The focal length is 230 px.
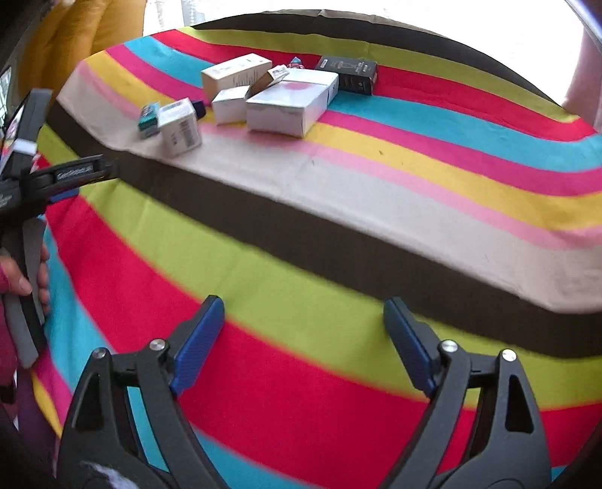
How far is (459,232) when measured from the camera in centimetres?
14.2

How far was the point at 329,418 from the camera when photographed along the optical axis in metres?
0.09

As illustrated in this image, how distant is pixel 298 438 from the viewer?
3.11 inches

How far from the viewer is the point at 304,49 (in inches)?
11.90

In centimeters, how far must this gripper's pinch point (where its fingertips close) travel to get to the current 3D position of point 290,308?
1.4

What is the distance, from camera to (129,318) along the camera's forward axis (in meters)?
0.11

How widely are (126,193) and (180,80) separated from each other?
0.27 m

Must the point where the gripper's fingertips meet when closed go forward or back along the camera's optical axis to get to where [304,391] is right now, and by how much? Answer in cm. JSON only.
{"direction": "back", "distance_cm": 3.6}

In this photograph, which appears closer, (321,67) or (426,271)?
(426,271)

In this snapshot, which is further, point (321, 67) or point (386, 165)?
point (321, 67)

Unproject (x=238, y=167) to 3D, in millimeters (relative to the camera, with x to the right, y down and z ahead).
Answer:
(-54, -59, 183)

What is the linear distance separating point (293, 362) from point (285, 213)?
0.306 ft

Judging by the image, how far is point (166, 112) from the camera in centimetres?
19.1

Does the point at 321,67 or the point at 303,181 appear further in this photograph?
the point at 321,67

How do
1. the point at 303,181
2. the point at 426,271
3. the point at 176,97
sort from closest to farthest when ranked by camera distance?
the point at 426,271
the point at 303,181
the point at 176,97

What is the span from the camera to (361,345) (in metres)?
0.10

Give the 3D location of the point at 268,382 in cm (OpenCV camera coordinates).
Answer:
(-1.7, 6.9, 9.6)

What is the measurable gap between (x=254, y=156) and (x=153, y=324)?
154 millimetres

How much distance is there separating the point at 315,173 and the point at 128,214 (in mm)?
163

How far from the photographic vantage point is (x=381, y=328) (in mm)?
110

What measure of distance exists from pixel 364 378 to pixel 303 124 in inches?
8.23

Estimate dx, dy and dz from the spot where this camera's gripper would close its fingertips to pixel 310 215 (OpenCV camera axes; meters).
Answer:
(0.004, -0.051, 0.023)

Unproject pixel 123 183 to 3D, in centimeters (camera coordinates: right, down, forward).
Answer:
(-18.5, -5.6, 18.3)

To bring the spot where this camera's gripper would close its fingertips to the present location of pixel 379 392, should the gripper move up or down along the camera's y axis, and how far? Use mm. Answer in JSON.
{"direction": "down", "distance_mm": 38}

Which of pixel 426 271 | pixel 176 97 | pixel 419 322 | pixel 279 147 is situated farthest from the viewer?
pixel 176 97

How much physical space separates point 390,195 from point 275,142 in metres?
0.12

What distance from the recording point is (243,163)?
18.6 centimetres
